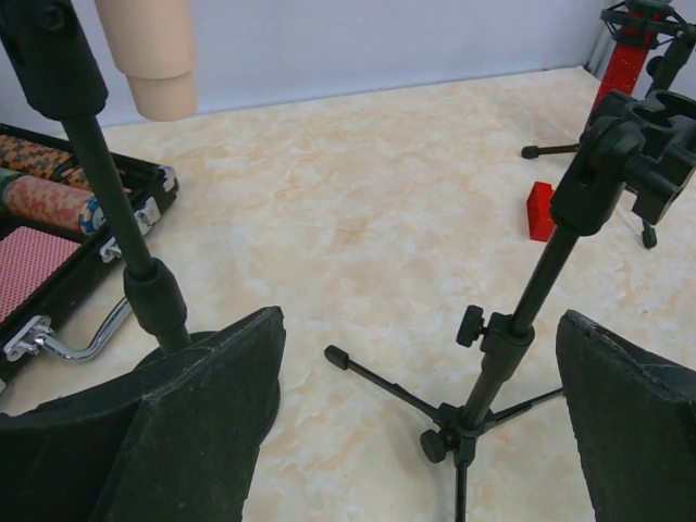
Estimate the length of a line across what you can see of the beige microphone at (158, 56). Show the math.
Real span ≈ 3.0 cm
Endpoints: (115, 63), (196, 50)
Apparent span = √((196 − 115)² + (63 − 50)²) = 82 px
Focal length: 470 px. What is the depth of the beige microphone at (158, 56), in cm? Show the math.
Depth = focal length × real span ÷ apparent span = 470 × 3.0 ÷ 82 = 17.2 cm
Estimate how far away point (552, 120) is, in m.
0.692
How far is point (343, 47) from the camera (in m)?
0.647
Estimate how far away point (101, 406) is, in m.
0.073
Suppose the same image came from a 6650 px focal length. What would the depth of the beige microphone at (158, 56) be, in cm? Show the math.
Depth = focal length × real span ÷ apparent span = 6650 × 3.0 ÷ 82 = 243.3 cm
